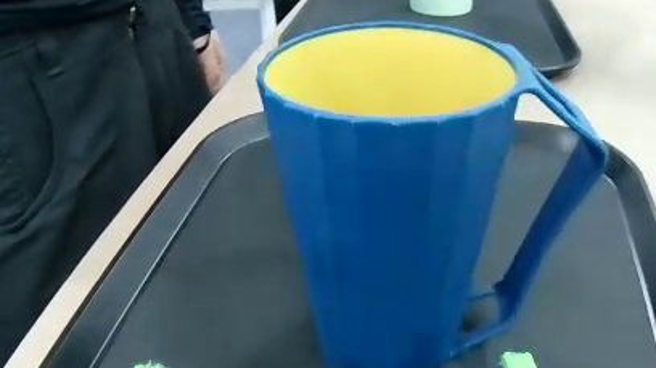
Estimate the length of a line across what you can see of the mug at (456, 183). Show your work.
Actual span ≈ 10.4 cm
Opposite edges: (292, 223), (605, 148)
Span in the image = √((605 − 292)² + (223 − 148)²) = 322 px
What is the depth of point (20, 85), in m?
0.34
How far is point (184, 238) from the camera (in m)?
0.29
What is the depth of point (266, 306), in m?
0.25
